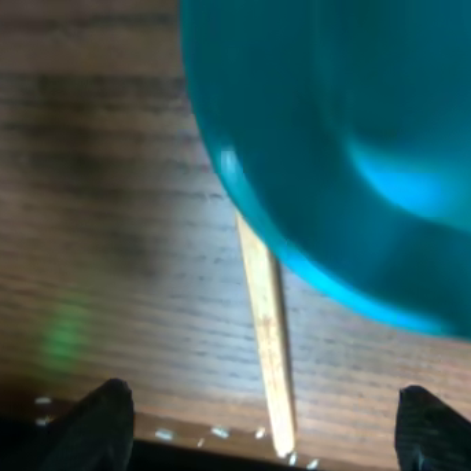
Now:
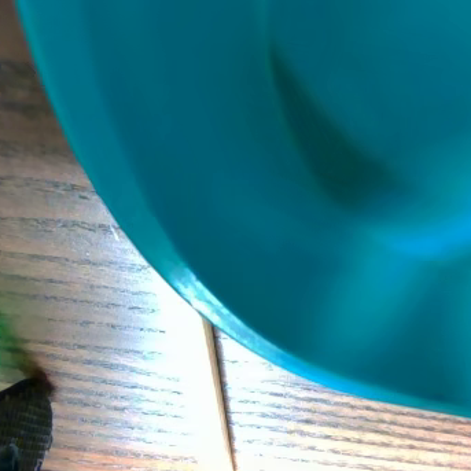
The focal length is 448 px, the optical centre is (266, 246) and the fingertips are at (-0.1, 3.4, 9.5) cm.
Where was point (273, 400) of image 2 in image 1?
[327, 346]
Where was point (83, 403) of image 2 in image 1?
[171, 348]
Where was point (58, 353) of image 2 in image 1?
[151, 303]
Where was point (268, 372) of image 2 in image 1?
[323, 319]
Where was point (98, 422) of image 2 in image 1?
[182, 366]
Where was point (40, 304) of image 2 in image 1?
[145, 258]
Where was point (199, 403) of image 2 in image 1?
[266, 351]
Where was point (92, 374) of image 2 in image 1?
[179, 321]
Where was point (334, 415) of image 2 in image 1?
[378, 361]
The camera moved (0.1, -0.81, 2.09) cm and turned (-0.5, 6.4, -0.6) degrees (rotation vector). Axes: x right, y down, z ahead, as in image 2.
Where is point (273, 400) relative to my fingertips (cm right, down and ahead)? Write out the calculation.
Same point in image 1: (327, 346)
Lens distortion: small
Corrected for the turn = (327, 346) rotated by (0.5, -6.4, 0.6) degrees = (276, 341)
Disparity in y = 341 - 400 = -59 px
Pixels from centre = 341 - 246 = 95 px
Depth = (focal length × move down - pixels from centre × move ahead) / disparity = (448 × (-0.81) - 95 × 2.09) / (-59) = (-362.88 - 198.55) / (-59) = -561.43 / (-59) = 9.5 cm
Right of the camera = (x - centre x) × depth / focal length = (273 - 266) × 9.5 / 448 = 0.1 cm
Down from the camera = (y - centre y) × depth / focal length = (400 - 246) × 9.5 / 448 = 3.3 cm
Offset = (right, down, depth) - fingertips = (0.1, 3.3, 9.5) - (-0.1, 3.4, 9.5) = (0.2, -0.1, 0.0) cm
If I closed now, would that point be between the fingertips? yes
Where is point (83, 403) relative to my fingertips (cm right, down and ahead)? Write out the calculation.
Same point in image 1: (171, 348)
Lens distortion: small
Corrected for the turn = (171, 348) rotated by (0.5, -6.4, 0.6) degrees = (116, 346)
Disparity in y = 346 - 403 = -57 px
Pixels from centre = 346 - 246 = 100 px
Depth = (focal length × move down - pixels from centre × move ahead) / disparity = (448 × (-0.81) - 100 × 2.09) / (-57) = (-362.88 - 209) / (-57) = -571.88 / (-57) = 10.0 cm
Right of the camera = (x - centre x) × depth / focal length = (83 - 266) × 10.0 / 448 = -4.1 cm
Down from the camera = (y - centre y) × depth / focal length = (403 - 246) × 10.0 / 448 = 3.5 cm
Offset = (right, down, depth) - fingertips = (-4.1, 3.5, 10.0) - (-0.1, 3.4, 9.5) = (-4.0, 0.1, 0.5) cm
If I closed now, would that point be between the fingertips? maybe
